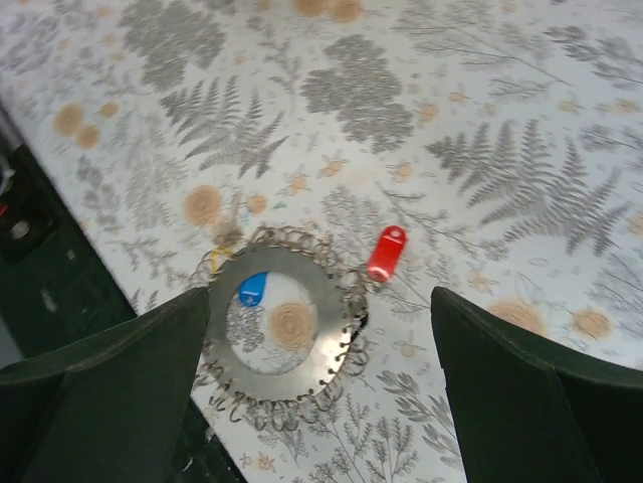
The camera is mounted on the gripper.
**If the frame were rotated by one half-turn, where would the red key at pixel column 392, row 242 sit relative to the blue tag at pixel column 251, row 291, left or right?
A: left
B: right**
A

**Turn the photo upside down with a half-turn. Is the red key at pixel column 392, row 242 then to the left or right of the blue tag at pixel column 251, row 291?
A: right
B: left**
B

